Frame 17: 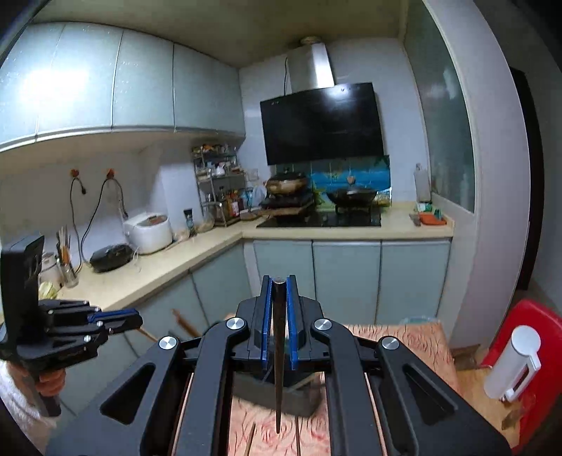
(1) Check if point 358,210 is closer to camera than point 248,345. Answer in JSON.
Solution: {"value": false}
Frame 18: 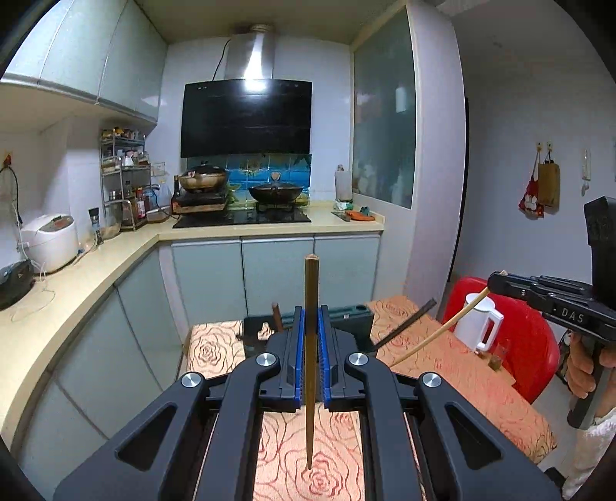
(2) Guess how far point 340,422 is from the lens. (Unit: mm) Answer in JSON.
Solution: {"value_mm": 330}
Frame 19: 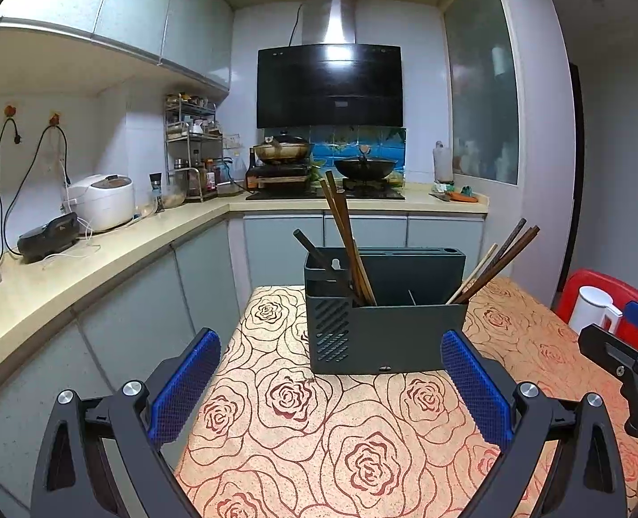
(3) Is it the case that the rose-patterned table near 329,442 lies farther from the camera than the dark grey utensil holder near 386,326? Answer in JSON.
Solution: {"value": false}
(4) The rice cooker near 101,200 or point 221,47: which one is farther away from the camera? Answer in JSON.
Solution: {"value": "point 221,47"}
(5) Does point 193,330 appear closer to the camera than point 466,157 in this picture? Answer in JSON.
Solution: {"value": true}
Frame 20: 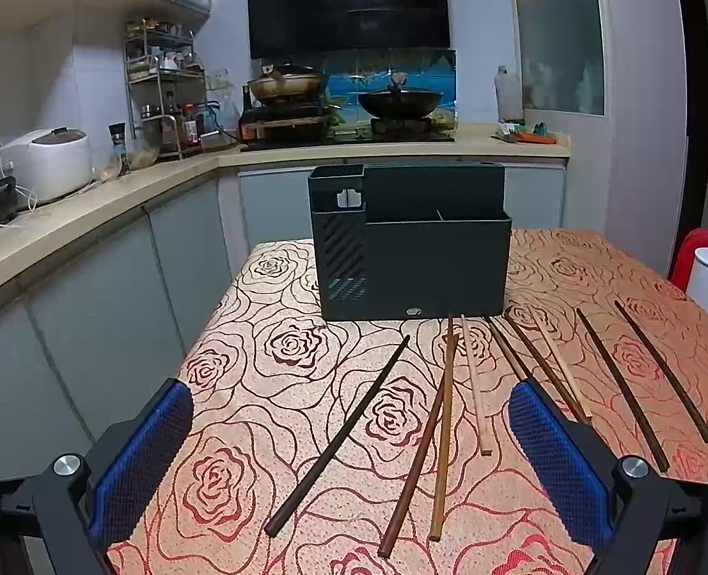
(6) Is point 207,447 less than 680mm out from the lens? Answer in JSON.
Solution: {"value": true}
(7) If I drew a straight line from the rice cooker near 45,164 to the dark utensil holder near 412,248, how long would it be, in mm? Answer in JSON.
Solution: {"value_mm": 1004}
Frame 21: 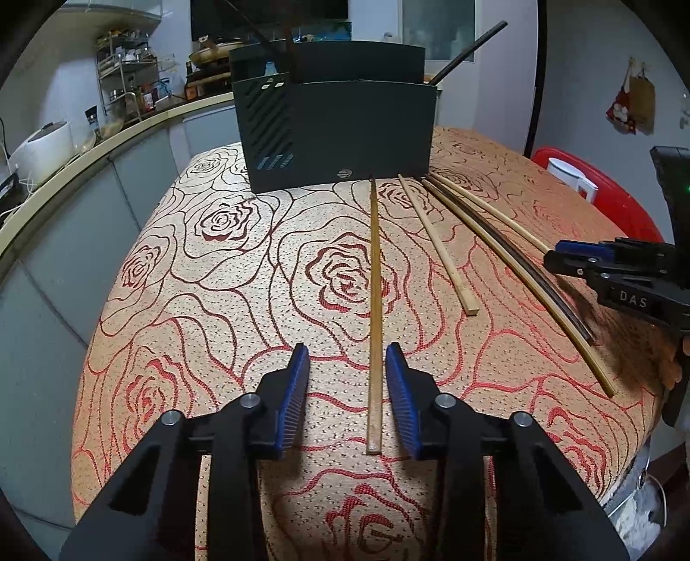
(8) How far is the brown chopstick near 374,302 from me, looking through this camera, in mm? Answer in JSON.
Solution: {"value_mm": 156}
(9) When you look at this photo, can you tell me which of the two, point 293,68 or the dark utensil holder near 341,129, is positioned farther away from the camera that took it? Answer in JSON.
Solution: {"value": "dark utensil holder near 341,129"}
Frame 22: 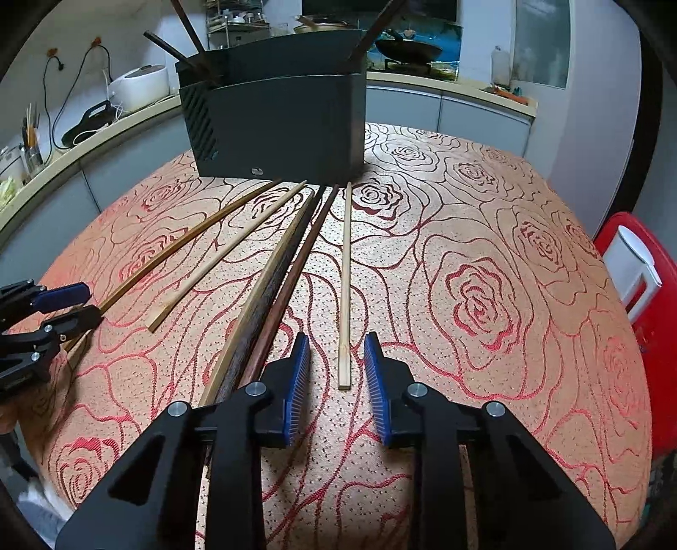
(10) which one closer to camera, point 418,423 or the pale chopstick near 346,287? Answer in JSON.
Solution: {"value": "point 418,423"}
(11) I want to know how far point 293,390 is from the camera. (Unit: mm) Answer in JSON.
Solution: {"value_mm": 77}
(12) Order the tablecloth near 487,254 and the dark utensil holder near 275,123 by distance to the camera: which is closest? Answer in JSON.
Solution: {"value": "tablecloth"}
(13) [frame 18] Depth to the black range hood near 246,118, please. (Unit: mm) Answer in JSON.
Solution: {"value_mm": 1286}
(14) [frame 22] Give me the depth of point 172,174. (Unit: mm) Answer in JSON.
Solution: {"value_mm": 317}
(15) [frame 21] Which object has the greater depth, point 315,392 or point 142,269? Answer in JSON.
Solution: {"value": "point 142,269"}
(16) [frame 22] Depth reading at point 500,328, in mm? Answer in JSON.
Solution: {"value_mm": 135}
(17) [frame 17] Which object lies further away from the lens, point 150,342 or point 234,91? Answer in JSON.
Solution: {"value": "point 234,91"}
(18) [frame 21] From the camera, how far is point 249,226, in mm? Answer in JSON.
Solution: {"value_mm": 220}
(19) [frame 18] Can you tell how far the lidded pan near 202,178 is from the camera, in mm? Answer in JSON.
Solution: {"value_mm": 1132}
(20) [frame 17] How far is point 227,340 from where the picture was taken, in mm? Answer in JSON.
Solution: {"value_mm": 69}
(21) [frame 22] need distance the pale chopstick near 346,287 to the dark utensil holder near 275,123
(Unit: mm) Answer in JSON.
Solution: {"value_mm": 177}
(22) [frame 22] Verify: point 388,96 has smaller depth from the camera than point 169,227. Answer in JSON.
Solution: {"value": false}
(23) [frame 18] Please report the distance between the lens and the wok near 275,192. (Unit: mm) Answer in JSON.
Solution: {"value_mm": 1212}
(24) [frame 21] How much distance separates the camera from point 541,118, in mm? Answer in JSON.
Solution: {"value_mm": 1437}
